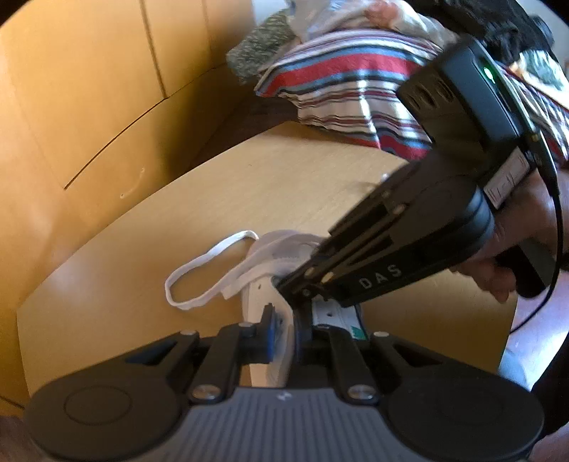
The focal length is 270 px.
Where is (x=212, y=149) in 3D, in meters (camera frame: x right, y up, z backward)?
(-0.261, 0.371, -0.901)

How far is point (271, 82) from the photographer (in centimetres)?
42.6

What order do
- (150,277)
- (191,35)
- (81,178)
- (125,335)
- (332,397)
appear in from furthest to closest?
(191,35), (81,178), (150,277), (125,335), (332,397)

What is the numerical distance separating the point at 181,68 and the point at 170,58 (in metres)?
0.068

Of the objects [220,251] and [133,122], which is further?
[133,122]

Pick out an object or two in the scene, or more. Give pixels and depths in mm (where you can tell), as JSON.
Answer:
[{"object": "white shoe", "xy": [265, 306]}, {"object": "wooden table", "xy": [249, 185], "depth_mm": 393}, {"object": "striped folded cloth", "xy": [349, 96], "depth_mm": 387}]

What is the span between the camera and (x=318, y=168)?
0.411 m

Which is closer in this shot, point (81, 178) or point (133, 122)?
point (81, 178)

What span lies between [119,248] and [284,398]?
35.9 cm

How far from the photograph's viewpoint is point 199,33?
2.279ft

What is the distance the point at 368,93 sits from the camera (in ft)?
1.233

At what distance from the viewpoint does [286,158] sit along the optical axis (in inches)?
17.27

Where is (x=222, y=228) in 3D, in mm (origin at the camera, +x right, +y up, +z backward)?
(-80, 29, -335)

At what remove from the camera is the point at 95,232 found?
44.6 cm

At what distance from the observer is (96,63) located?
0.341 m

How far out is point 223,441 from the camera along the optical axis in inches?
1.76

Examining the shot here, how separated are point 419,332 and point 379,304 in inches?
1.97

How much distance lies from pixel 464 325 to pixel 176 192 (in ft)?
1.434
